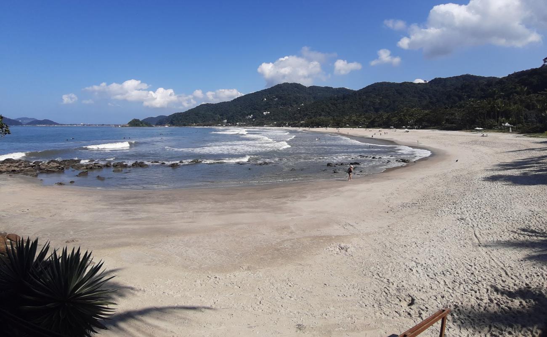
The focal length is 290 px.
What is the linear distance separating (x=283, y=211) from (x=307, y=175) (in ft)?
32.3

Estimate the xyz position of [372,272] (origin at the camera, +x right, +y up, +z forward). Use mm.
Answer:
(2124, -2232, 6223)

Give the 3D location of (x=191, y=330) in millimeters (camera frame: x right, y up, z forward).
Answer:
(-1277, -2518, 4531)

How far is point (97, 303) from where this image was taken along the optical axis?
358 centimetres

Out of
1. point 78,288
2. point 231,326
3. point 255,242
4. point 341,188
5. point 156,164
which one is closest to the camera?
point 78,288

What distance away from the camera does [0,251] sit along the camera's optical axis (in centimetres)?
557

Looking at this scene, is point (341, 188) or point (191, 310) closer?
point (191, 310)

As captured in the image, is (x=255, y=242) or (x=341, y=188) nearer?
(x=255, y=242)

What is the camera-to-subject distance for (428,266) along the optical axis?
20.7 feet

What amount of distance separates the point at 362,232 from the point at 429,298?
133 inches

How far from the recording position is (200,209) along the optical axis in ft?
38.8

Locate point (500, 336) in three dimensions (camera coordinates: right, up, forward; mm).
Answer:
(3378, -2497, 4312)

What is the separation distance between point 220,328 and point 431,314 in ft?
11.3

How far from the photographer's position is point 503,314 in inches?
185

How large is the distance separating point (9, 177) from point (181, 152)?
1941 cm

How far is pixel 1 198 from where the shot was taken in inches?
522

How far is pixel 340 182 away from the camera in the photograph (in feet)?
56.6

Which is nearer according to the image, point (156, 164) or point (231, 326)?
point (231, 326)

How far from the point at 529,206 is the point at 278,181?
1206 centimetres

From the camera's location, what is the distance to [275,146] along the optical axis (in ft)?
145

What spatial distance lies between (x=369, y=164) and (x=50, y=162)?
2861cm

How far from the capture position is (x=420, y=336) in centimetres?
440

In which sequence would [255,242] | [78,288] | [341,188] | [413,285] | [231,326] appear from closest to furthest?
[78,288] < [231,326] < [413,285] < [255,242] < [341,188]
